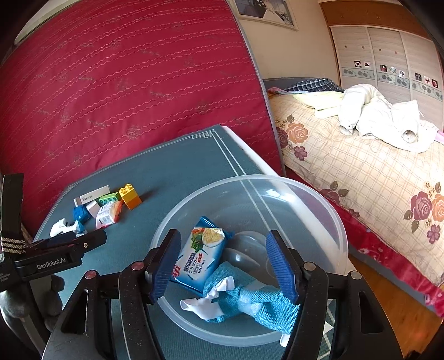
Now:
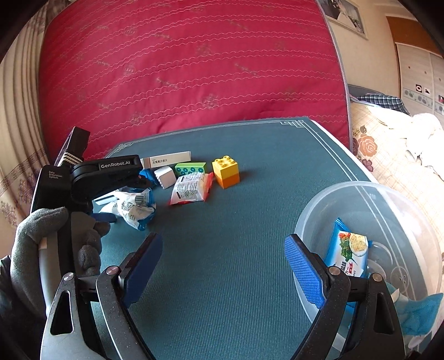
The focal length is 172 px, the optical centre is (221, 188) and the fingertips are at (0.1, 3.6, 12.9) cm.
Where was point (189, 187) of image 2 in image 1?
[105, 214]
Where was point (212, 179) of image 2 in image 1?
[122, 204]
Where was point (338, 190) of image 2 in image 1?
[210, 190]
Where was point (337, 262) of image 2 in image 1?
[185, 254]
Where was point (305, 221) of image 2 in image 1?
[163, 227]
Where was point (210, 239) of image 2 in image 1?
[110, 256]
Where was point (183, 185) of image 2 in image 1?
[101, 213]
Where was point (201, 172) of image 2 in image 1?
[114, 200]
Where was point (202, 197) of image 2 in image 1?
[113, 220]
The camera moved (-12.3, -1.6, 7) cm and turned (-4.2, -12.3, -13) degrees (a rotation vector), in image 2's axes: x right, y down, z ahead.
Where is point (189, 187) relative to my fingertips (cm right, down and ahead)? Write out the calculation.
Same point in image 1: (105, 214)
Lens distortion: too large to triangulate
Estimated depth: about 26.1 cm
Right of the camera = (x - centre x) * depth / focal length = (189 - 221) * 26.1 / 172 = -4.9 cm
Down from the camera = (y - centre y) * depth / focal length = (187 - 188) * 26.1 / 172 = -0.2 cm
From the fingertips = (right, down, depth) - fingertips = (-4.9, -0.2, 26.1) - (0.1, 3.6, 12.9) = (-5.0, -3.8, 13.2) cm
Would the fingertips close on that exact spot? no
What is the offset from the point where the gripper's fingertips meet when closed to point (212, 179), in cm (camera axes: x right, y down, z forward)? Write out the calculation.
Same point in image 1: (122, 204)
Lens distortion: too large to triangulate
Estimated depth: about 28.9 cm
Right of the camera = (x - centre x) * depth / focal length = (212 - 221) * 28.9 / 172 = -1.5 cm
Down from the camera = (y - centre y) * depth / focal length = (179 - 188) * 28.9 / 172 = -1.5 cm
From the fingertips = (right, down, depth) - fingertips = (-1.5, -1.5, 28.9) - (0.1, 3.6, 12.9) = (-1.6, -5.1, 16.0) cm
Would the fingertips close on that exact spot? no
